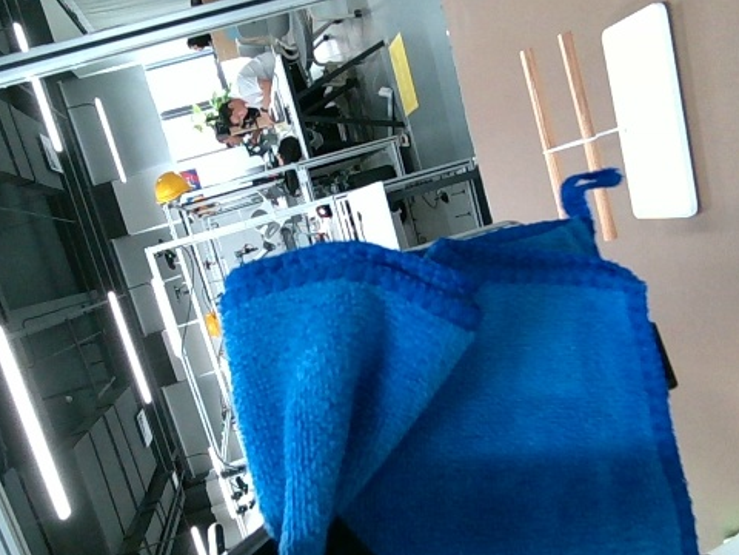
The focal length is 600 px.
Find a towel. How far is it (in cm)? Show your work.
Location: (465, 412)
Edges: (252, 479), (667, 385)
Apparent size = √((667 − 252)² + (479 − 385)²) = 426 px
Physical size ≈ 10.8 cm
Distance = focal length × physical size / apparent size = 600 × 10.8 / 426 = 15.2 cm
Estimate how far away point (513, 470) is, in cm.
14.8
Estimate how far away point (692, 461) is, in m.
0.844
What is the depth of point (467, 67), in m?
1.194
